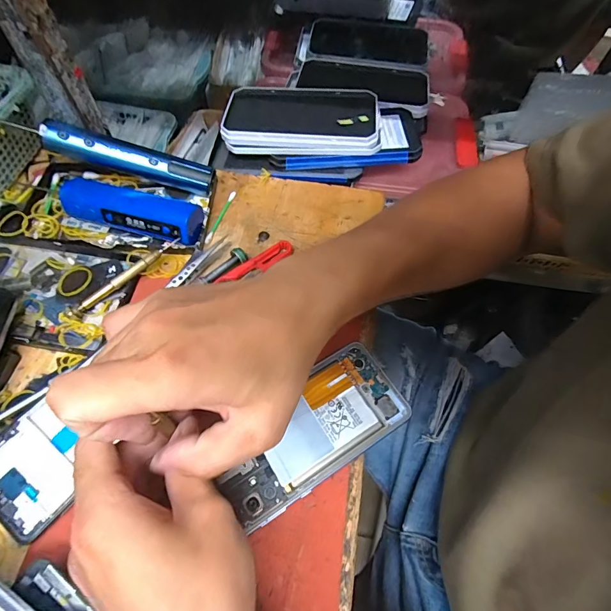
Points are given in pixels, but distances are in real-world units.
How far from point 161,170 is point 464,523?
42.2cm

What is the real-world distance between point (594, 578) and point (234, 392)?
271 mm

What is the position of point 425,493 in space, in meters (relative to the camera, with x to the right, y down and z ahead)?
(0.129, 0.200, 0.398)

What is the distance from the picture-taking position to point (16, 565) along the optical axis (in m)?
0.238

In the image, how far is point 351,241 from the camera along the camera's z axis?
0.247 metres

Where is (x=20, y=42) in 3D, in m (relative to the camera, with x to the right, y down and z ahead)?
(-0.222, -0.205, 0.291)

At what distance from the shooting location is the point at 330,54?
51.2 centimetres

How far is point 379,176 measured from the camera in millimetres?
457

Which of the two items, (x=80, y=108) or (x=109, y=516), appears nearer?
(x=109, y=516)

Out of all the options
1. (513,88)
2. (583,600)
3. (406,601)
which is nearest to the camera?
(583,600)

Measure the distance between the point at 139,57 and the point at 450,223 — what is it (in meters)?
0.645

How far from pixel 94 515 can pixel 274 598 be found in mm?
133

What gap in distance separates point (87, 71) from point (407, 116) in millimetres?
562

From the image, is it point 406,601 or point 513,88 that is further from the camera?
point 513,88

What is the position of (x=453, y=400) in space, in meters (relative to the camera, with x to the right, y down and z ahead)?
(0.167, 0.107, 0.420)

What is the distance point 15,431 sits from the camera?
10.39 inches

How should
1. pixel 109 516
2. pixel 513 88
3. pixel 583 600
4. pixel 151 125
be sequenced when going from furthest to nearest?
pixel 513 88, pixel 151 125, pixel 583 600, pixel 109 516

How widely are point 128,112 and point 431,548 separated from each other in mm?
732

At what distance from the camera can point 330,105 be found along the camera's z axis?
447 millimetres

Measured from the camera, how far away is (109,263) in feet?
1.134

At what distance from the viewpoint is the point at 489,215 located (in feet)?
0.886

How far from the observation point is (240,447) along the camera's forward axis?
18.4cm
